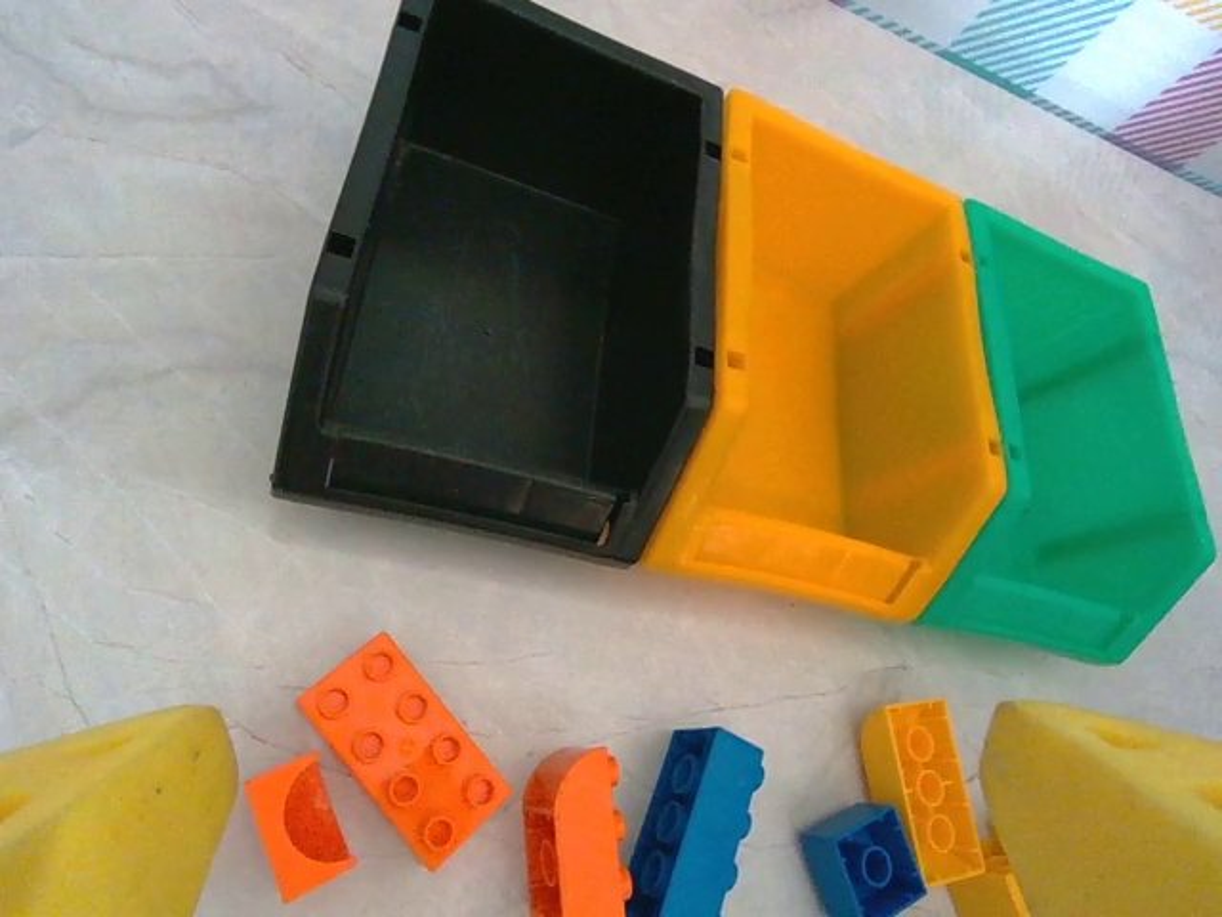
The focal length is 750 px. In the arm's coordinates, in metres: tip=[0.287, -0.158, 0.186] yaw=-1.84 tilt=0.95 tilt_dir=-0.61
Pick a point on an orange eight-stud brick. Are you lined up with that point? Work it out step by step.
Orange eight-stud brick: at (405, 749)
Where the gripper would land if it went straight down: (387, 772)
Error right in the picture ≈ 0.005 m
Error up in the picture ≈ 0.005 m
Picture right, in the arm's axes = (cos(yaw), sin(yaw)) = (cos(-1.84), sin(-1.84)) = (-0.266, -0.964)
Picture up, in the arm's axes = (-sin(yaw), cos(yaw)) = (0.964, -0.266)
Move = error right × picture right + error up × picture up = 0.005 × (-0.266, -0.964) + 0.005 × (0.964, -0.266) = (0.003, -0.006) m
New position = tip + move = (0.287, -0.158) + (0.003, -0.006) = (0.290, -0.164) m
Distance to move = √(0.003² + (-0.006)²) = 0.007 m
Lined up (within 0.02 m)? 0.007 < 0.02, so yes
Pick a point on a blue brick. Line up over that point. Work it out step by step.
Blue brick: at (692, 822)
Where the gripper would land if it went straight down: (387, 772)
Error right in the picture ≈ 0.093 m
Error up in the picture ≈ -0.015 m
Picture right, in the arm's axes = (cos(yaw), sin(yaw)) = (cos(-1.84), sin(-1.84)) = (-0.266, -0.964)
Picture up, in the arm's axes = (-sin(yaw), cos(yaw)) = (0.964, -0.266)
Move = error right × picture right + error up × picture up = 0.093 × (-0.266, -0.964) + (-0.015) × (0.964, -0.266) = (-0.039, -0.086) m
New position = tip + move = (0.287, -0.158) + (-0.039, -0.086) = (0.248, -0.244) m
Distance to move = √((-0.039)² + (-0.086)²) = 0.094 m
Lined up before the move (within 0.02 m)? 0.094 ≥ 0.02, so no
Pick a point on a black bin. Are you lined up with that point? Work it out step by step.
Black bin: at (316, 384)
Where the gripper would land if it went straight down: (387, 772)
Error right in the picture ≈ -0.037 m
Error up in the picture ≈ 0.097 m
Picture right, in the arm's axes = (cos(yaw), sin(yaw)) = (cos(-1.84), sin(-1.84)) = (-0.266, -0.964)
Picture up, in the arm's axes = (-sin(yaw), cos(yaw)) = (0.964, -0.266)
Move = error right × picture right + error up × picture up = -0.037 × (-0.266, -0.964) + 0.097 × (0.964, -0.266) = (0.103, 0.010) m
New position = tip + move = (0.287, -0.158) + (0.103, 0.010) = (0.390, -0.148) m
Distance to move = √(0.103² + 0.010²) = 0.103 m
Lined up (within 0.02 m)? 0.103 ≥ 0.02, so no
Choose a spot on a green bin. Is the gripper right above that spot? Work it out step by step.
Green bin: at (1041, 614)
Where the gripper would land if it went straight down: (387, 772)
Error right in the picture ≈ 0.256 m
Error up in the picture ≈ 0.060 m
Picture right, in the arm's axes = (cos(yaw), sin(yaw)) = (cos(-1.84), sin(-1.84)) = (-0.266, -0.964)
Picture up, in the arm's axes = (-sin(yaw), cos(yaw)) = (0.964, -0.266)
Move = error right × picture right + error up × picture up = 0.256 × (-0.266, -0.964) + 0.060 × (0.964, -0.266) = (-0.010, -0.263) m
New position = tip + move = (0.287, -0.158) + (-0.010, -0.263) = (0.277, -0.421) m
Distance to move = √((-0.010)² + (-0.263)²) = 0.263 m
Lined up (within 0.02 m)? 0.263 ≥ 0.02, so no
